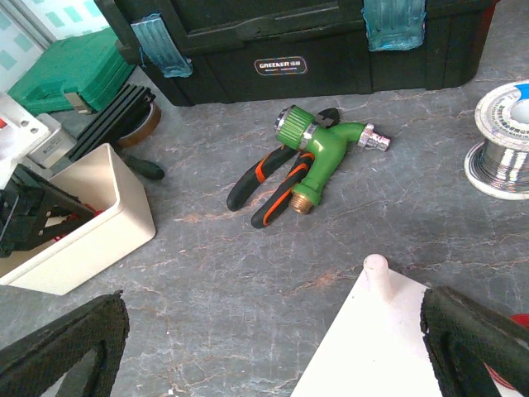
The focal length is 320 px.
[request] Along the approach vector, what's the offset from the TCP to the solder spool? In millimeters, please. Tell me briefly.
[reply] Approx. 157 millimeters.
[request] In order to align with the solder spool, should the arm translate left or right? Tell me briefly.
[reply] Should be right.
